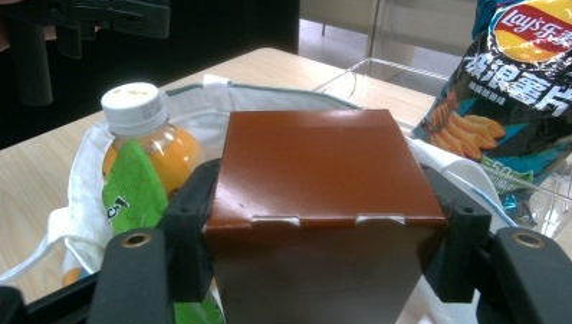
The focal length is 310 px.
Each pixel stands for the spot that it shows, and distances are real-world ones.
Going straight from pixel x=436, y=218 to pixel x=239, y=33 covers one hundred fifty-seven centimetres.
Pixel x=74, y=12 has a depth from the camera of twenty-one centimetres.
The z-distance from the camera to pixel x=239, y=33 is one hundred forty-nine centimetres.
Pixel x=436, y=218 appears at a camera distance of seven centimetres.
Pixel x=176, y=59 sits one hundred twenty-eight centimetres from the camera.
